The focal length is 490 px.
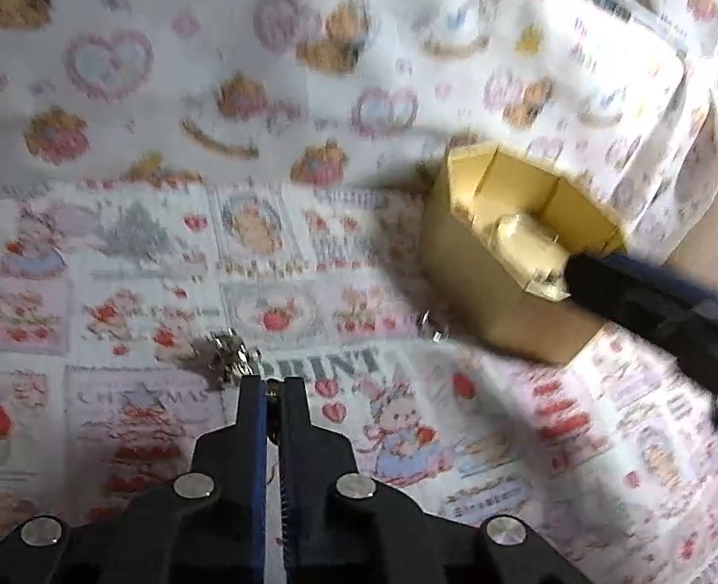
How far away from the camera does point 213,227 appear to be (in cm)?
20.6

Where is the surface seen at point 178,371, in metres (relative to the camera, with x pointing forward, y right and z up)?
(0.157, -0.061, -0.028)

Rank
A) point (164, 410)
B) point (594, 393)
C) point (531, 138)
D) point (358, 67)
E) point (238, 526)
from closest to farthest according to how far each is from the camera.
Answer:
1. point (238, 526)
2. point (164, 410)
3. point (358, 67)
4. point (594, 393)
5. point (531, 138)

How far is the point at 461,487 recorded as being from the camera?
166 mm

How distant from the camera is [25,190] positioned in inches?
6.89

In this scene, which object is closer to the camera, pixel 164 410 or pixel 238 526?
pixel 238 526

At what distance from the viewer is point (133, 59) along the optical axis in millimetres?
162

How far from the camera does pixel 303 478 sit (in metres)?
0.084

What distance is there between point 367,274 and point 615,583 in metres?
0.180

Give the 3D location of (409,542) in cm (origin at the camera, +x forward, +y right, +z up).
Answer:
(6.9, 0.9, -3.9)

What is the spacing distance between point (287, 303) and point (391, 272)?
5.6 centimetres

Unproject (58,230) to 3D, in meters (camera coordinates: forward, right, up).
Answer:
(0.171, -0.122, 0.025)

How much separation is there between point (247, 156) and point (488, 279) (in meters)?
0.126

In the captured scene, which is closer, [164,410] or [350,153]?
[164,410]

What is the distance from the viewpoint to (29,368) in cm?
13.2

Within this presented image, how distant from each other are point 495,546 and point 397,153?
0.713 feet

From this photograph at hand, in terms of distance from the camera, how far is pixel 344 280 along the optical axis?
0.701 ft

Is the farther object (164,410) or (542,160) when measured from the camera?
(542,160)

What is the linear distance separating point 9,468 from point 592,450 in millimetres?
229

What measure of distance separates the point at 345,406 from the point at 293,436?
0.258 feet

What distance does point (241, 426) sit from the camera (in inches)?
3.83

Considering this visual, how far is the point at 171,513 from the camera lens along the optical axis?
0.070 meters

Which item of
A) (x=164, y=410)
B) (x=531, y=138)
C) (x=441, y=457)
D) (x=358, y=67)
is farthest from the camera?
(x=531, y=138)
